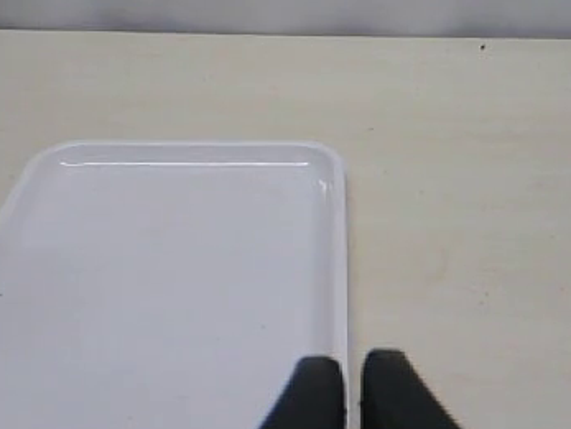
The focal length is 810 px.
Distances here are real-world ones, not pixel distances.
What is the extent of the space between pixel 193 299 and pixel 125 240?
0.204 ft

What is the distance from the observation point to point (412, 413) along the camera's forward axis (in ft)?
0.31

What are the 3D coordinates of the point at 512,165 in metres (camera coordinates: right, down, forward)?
(0.141, -0.031, 0.499)

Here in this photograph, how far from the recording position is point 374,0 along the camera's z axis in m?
0.64

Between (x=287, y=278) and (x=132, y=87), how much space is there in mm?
238

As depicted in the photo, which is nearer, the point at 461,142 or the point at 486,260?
the point at 486,260

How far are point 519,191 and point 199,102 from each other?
22.6 cm

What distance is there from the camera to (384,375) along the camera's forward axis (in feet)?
0.35

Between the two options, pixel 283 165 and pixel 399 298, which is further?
pixel 283 165

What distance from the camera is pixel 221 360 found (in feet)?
1.20

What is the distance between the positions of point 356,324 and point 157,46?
344 mm

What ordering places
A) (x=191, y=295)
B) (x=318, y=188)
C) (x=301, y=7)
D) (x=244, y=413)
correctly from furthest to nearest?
(x=301, y=7) > (x=318, y=188) > (x=191, y=295) > (x=244, y=413)

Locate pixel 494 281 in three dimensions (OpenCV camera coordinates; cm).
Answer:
(10.6, 3.4, 40.7)

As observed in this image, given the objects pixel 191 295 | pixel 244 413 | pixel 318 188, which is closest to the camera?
pixel 244 413

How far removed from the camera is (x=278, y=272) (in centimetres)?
41.4

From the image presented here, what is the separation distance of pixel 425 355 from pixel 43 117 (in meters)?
0.32

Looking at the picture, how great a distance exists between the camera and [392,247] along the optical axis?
0.43 m

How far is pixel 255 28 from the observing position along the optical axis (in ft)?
2.16

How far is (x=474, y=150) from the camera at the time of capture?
51.4 cm

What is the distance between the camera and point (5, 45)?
638 mm

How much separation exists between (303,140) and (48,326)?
211 mm

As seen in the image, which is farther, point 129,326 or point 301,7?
point 301,7

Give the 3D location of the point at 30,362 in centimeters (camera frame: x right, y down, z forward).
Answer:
(-11.2, 6.5, 36.4)
